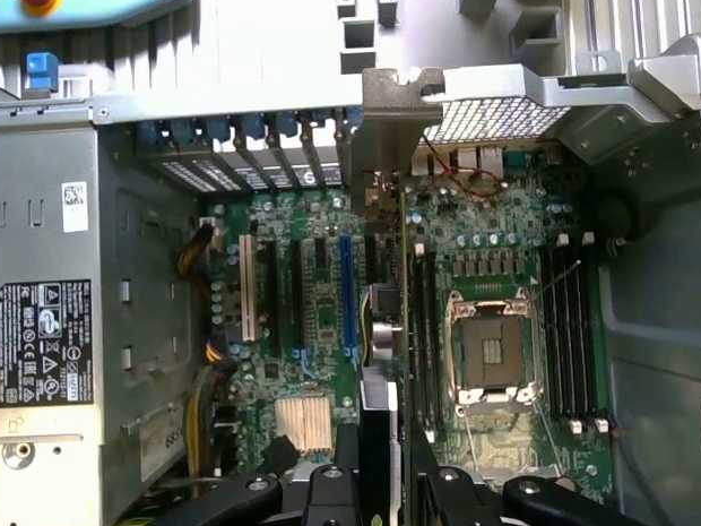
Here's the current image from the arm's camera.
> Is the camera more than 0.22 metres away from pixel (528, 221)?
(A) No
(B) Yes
B
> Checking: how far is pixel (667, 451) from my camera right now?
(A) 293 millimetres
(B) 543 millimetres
A
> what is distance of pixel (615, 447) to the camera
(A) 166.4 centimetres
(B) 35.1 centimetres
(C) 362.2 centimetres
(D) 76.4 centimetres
B
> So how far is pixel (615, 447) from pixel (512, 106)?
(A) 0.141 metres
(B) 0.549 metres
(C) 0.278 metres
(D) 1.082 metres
C
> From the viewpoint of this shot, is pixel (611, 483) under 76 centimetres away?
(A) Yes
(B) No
A
